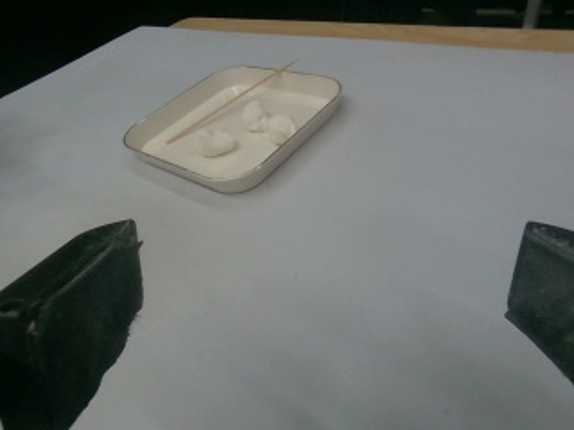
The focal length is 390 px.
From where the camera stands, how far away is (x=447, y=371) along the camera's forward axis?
0.163 m

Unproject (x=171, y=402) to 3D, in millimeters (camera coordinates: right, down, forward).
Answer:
(-53, 86, 177)

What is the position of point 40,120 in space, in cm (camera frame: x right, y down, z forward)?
(-28.2, -10.8, 44.2)

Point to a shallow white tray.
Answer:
(174, 153)

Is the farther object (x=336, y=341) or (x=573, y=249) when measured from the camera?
(x=336, y=341)

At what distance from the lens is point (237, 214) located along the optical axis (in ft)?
0.854

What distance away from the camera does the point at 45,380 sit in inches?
2.27

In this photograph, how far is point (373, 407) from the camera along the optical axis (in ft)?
0.521

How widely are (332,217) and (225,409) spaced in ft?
0.402

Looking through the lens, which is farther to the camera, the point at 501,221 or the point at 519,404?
the point at 501,221

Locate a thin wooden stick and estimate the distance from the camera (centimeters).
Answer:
(232, 103), 37.4 centimeters

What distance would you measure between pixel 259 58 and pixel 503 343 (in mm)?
387

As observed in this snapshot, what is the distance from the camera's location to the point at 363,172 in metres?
0.265

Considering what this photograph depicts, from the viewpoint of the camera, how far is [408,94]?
1.073 feet

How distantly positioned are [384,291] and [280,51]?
348 millimetres

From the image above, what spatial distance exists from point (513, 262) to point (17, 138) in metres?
0.474

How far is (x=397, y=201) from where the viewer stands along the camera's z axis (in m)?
0.240

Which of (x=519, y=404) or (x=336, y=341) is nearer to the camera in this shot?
(x=519, y=404)

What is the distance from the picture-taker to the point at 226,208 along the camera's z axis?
26.7cm
